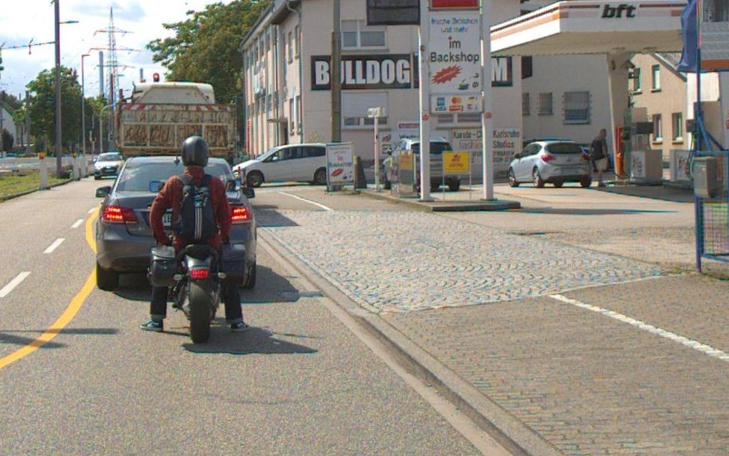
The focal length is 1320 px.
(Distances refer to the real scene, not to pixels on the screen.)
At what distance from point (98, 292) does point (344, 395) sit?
6604 mm

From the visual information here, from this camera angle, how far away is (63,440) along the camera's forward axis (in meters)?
7.16

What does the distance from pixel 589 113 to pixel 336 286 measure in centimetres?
5434

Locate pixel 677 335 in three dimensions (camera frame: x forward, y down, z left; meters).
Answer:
(10.55, 0.78, -2.40)

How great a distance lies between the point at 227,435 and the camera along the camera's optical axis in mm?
7372

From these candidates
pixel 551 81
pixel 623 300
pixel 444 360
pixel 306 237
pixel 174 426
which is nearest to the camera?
pixel 174 426

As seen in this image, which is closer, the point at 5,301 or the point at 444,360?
the point at 444,360

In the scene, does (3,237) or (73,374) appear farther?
(3,237)

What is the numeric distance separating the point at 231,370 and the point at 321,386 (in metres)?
1.02

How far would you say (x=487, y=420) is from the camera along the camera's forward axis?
25.7 feet

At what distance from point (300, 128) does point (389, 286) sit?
146 ft

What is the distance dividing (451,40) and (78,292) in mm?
19239

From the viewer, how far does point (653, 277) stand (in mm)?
14911

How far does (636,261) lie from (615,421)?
958cm

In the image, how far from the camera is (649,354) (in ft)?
32.6

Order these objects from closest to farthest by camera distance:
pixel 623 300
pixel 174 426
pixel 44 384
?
1. pixel 174 426
2. pixel 44 384
3. pixel 623 300

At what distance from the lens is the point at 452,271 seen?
648 inches

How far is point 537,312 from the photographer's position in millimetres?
12367

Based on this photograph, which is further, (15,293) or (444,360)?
(15,293)

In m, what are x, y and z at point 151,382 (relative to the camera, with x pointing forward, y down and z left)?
(8.97, 1.00, 1.45)

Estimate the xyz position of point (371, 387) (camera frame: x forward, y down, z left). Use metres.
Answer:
(8.91, 1.01, -0.04)

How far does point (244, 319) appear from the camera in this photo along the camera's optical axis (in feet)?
37.9

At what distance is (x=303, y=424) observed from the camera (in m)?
7.66
